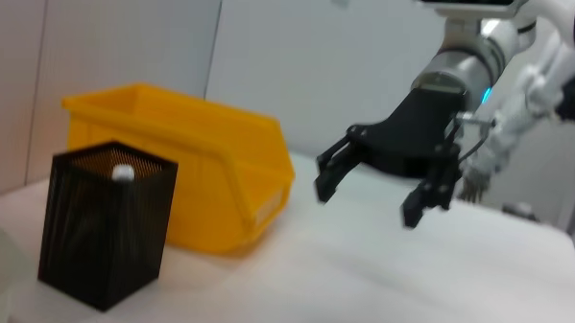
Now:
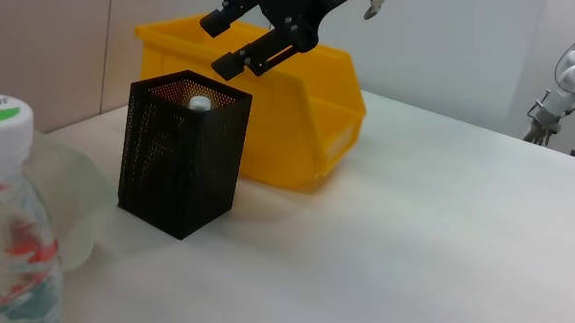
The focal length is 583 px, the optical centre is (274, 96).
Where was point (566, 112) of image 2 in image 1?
[496, 169]
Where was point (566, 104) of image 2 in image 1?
[495, 162]
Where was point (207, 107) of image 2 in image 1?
[131, 177]
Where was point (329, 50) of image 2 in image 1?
[256, 116]
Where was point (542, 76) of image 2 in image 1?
[471, 134]
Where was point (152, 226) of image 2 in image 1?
[74, 301]
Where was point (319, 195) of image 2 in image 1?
[248, 260]
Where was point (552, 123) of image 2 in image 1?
[481, 179]
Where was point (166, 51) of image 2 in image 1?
[93, 121]
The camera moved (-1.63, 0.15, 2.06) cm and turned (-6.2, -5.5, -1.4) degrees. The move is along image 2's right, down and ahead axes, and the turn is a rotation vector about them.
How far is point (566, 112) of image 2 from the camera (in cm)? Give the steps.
Same point in image 1: (496, 169)
Lens distortion: small
With the camera's turn undone = (496, 169) rotated by (6.2, 5.5, 1.4) degrees = (559, 114)
Shift in x = 559 − 566 = -7 px, too small to triangulate
Estimated depth ≈ 195.1 cm
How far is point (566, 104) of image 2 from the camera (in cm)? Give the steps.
Same point in image 1: (495, 162)
Lens distortion: small
With the camera's turn undone = (495, 162) rotated by (6.2, 5.5, 1.4) degrees = (559, 106)
Shift in x = 559 − 566 = -7 px, too small to triangulate
Estimated depth ≈ 192.0 cm
